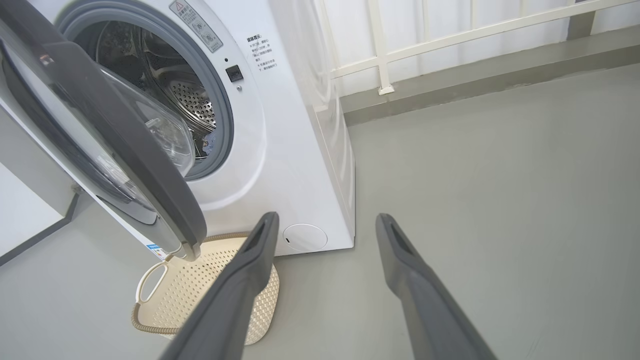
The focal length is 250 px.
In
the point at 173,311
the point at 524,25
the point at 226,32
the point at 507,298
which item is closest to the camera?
the point at 226,32

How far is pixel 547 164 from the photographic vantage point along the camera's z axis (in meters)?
0.59

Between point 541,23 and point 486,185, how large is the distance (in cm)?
89.1

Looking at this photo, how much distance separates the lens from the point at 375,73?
1056 millimetres

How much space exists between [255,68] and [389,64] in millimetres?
946

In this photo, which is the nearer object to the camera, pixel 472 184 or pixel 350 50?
pixel 472 184

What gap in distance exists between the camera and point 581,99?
29.99 inches

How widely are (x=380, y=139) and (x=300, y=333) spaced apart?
719 millimetres

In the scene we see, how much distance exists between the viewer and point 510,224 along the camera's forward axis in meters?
0.50

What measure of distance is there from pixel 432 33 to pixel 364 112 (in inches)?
16.34

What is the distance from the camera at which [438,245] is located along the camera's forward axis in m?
0.51

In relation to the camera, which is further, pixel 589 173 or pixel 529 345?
pixel 589 173

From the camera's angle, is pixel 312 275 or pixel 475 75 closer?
pixel 312 275

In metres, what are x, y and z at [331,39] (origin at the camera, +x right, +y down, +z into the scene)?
(0.048, -0.559, 0.973)

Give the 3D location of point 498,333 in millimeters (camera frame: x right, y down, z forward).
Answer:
(274, 236, 362)

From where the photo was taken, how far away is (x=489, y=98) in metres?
0.96

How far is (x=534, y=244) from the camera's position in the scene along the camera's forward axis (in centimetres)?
44.9

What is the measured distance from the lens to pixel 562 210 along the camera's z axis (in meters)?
0.48

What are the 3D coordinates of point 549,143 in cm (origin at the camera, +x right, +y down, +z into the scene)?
(63.1, -9.9, 64.7)

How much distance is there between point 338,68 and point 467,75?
550mm

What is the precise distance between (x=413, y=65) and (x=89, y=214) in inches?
67.72

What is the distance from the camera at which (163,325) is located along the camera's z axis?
0.51 metres

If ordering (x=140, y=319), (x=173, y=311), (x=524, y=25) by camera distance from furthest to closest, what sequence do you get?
(x=524, y=25) > (x=173, y=311) > (x=140, y=319)
